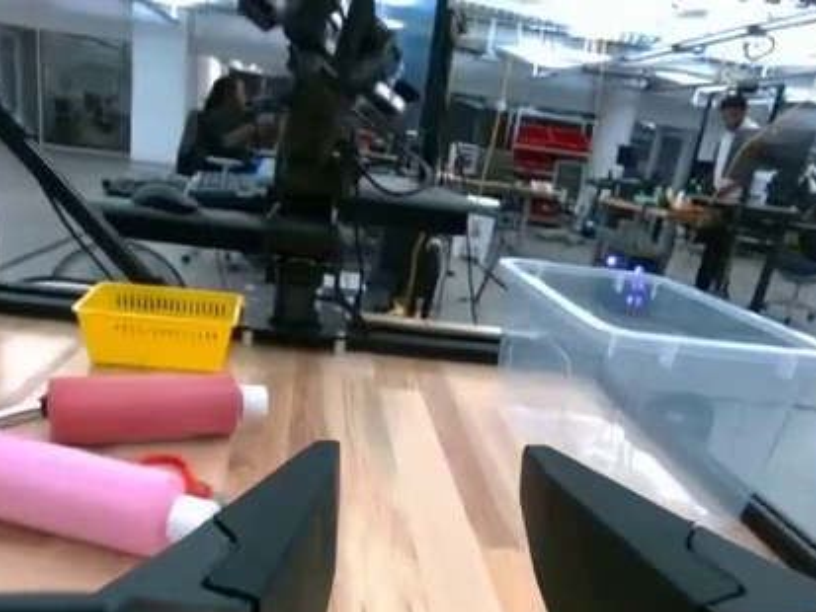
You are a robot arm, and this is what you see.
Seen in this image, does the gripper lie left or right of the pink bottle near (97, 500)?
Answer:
right
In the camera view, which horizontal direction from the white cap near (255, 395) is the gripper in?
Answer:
right
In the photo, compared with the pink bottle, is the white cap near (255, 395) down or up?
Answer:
up
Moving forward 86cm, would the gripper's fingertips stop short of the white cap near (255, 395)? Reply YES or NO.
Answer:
NO
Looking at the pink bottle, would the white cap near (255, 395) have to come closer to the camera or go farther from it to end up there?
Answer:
closer
